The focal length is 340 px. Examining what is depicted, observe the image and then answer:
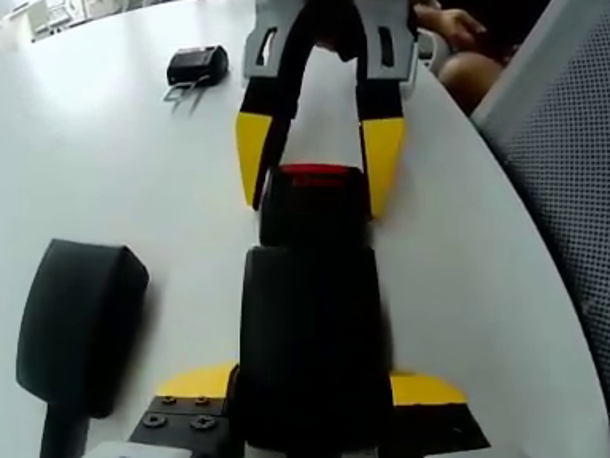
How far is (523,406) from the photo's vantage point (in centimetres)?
10.8

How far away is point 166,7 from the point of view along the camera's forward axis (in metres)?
0.495

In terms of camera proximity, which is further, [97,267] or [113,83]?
[113,83]

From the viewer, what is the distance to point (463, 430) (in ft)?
0.211

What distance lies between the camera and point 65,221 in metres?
0.166

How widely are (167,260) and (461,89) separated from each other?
535 mm

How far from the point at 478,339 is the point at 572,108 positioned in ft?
0.562

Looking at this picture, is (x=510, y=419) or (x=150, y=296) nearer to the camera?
(x=510, y=419)

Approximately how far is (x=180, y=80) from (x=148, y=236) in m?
0.166

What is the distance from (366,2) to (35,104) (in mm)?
356

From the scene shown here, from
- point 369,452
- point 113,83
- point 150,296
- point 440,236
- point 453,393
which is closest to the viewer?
point 453,393

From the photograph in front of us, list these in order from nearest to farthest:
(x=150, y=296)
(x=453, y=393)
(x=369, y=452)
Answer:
(x=453, y=393) < (x=369, y=452) < (x=150, y=296)

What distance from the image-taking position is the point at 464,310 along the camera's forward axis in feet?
0.456

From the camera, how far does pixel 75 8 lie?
2.965 meters

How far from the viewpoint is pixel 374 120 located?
0.154 m

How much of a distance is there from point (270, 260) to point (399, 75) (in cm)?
11.2

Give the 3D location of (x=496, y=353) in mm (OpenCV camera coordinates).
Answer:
(84, 56, 125)

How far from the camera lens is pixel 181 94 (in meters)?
0.254

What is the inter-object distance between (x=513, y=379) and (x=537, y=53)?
0.229 metres

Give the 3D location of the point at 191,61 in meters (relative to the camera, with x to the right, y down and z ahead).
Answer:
(-0.098, -0.143, 0.253)

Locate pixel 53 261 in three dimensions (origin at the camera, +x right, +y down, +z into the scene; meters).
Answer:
(-0.111, 0.016, 0.119)

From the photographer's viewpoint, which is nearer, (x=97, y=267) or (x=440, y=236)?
(x=97, y=267)

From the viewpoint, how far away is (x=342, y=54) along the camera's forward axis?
20.1 cm
